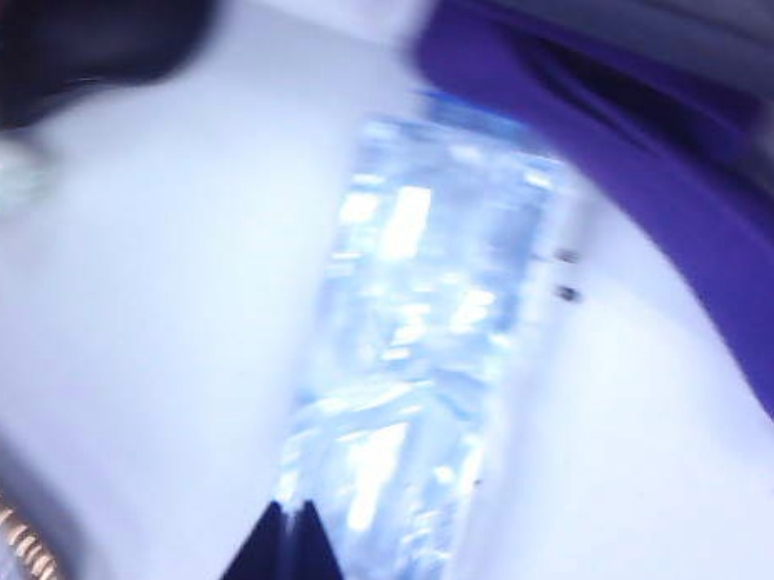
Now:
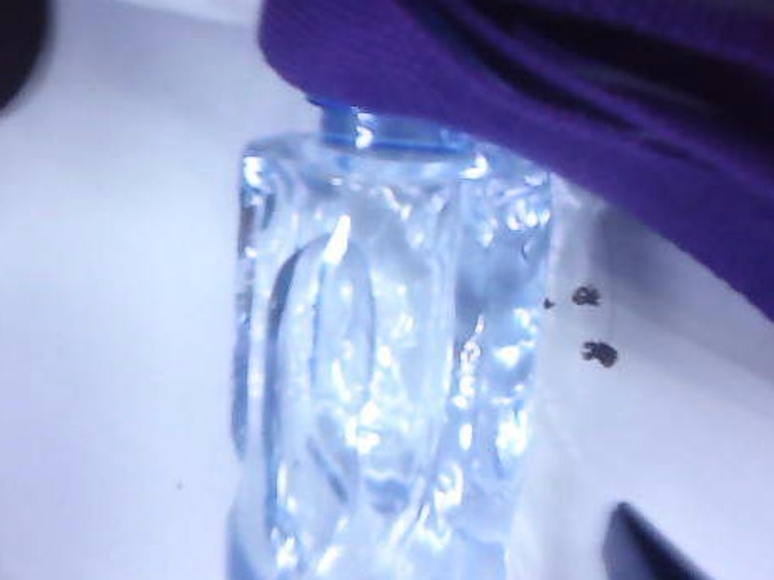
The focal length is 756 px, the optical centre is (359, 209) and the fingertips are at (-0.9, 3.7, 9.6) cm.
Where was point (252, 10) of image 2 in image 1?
[391, 36]
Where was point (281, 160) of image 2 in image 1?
[397, 126]
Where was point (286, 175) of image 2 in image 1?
[405, 137]
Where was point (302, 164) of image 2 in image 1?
[417, 132]
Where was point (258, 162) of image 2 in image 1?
[381, 125]
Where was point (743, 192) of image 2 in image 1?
[669, 171]
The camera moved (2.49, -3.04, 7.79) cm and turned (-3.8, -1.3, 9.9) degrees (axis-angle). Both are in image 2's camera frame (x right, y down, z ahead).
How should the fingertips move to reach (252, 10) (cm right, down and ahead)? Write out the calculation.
In image 1: (391, 36)
Lens distortion: small
With the camera's turn undone = (391, 36) rotated by (3.8, 1.3, -9.9) degrees = (374, -22)
Disparity in x = 374 - 252 = 122 px
Pixels from centre = 374 - 359 = 15 px
Depth = (focal length * move right - pixels from centre * move ahead) / disparity = (756 * 2.49 - 15 * 7.79) / 122 = (1882.44 - 116.85) / 122 = 1765.59 / 122 = 14.5 cm
Right of the camera = (x - centre x) * depth / focal length = (252 - 359) * 14.5 / 756 = -2.1 cm
Down from the camera = (y - centre y) * depth / focal length = (10 - 209) * 14.5 / 756 = -3.8 cm
Offset = (right, down, depth) - fingertips = (-2.1, -3.8, 14.5) - (-0.9, 3.7, 9.6) = (-1.2, -7.5, 4.9) cm
Is that point where the fingertips would close? no
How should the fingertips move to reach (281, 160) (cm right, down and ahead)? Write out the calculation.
In image 1: (397, 126)
Lens distortion: small
With the camera's turn undone = (397, 126) rotated by (3.8, 1.3, -9.9) degrees = (395, 68)
Disparity in x = 395 - 281 = 114 px
Pixels from centre = 395 - 359 = 36 px
Depth = (focal length * move right - pixels from centre * move ahead) / disparity = (756 * 2.49 - 36 * 7.79) / 114 = (1882.44 - 280.44) / 114 = 1602 / 114 = 14.1 cm
Right of the camera = (x - centre x) * depth / focal length = (281 - 359) * 14.1 / 756 = -1.5 cm
Down from the camera = (y - centre y) * depth / focal length = (160 - 209) * 14.1 / 756 = -0.9 cm
Offset = (right, down, depth) - fingertips = (-1.5, -0.9, 14.1) - (-0.9, 3.7, 9.6) = (-0.6, -4.6, 4.5) cm
Is that point where the fingertips would close? no
